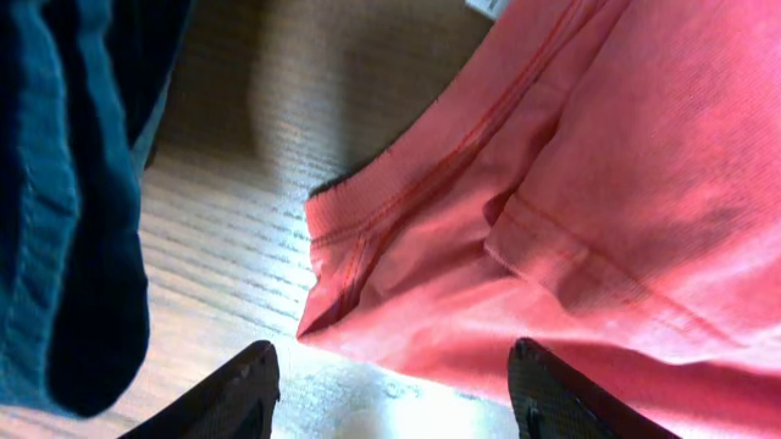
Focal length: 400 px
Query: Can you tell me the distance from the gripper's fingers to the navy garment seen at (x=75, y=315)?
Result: About 6.7 cm.
